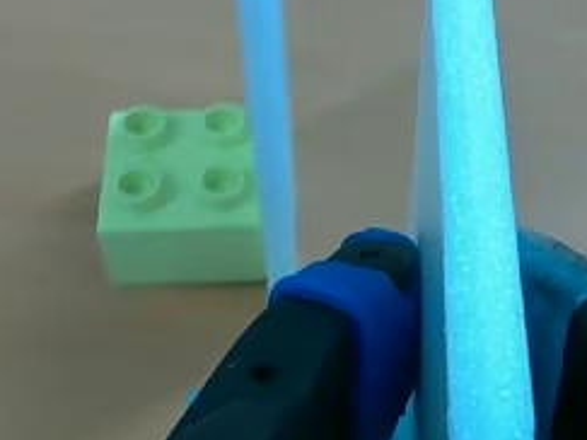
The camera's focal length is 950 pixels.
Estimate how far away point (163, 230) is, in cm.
17.7
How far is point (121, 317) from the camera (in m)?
0.19
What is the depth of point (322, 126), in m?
0.22
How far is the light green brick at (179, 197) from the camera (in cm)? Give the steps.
Physical size ≈ 3.5 cm
Edges: (176, 111), (182, 282)
Size in the image = √((182 - 176)² + (282 - 111)²) = 171 px
Depth = focal length · physical size / size in the image = 950 · 3.5 / 171 = 19.4 cm
